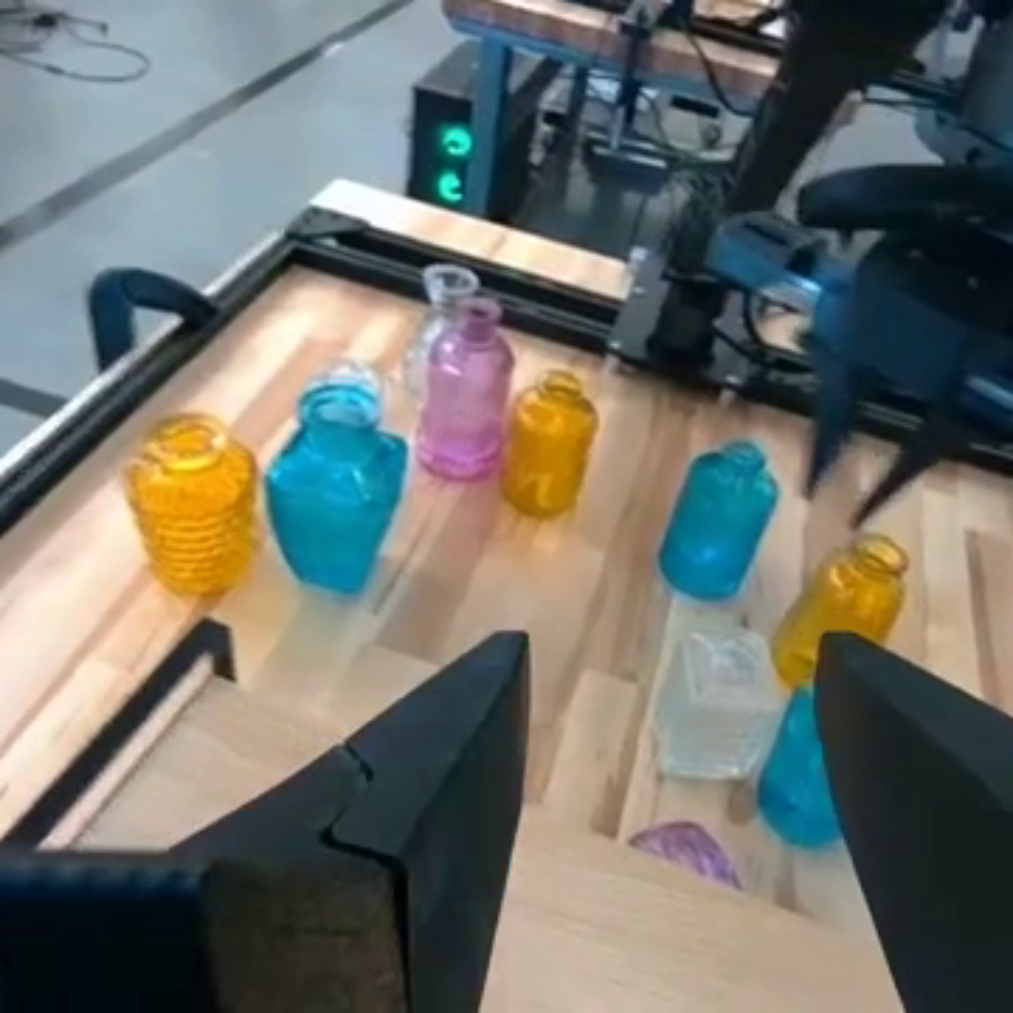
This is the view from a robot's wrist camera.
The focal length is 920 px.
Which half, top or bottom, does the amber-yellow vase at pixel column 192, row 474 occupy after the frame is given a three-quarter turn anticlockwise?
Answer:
top
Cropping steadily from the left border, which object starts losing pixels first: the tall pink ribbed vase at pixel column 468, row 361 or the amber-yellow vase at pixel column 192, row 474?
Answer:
the amber-yellow vase
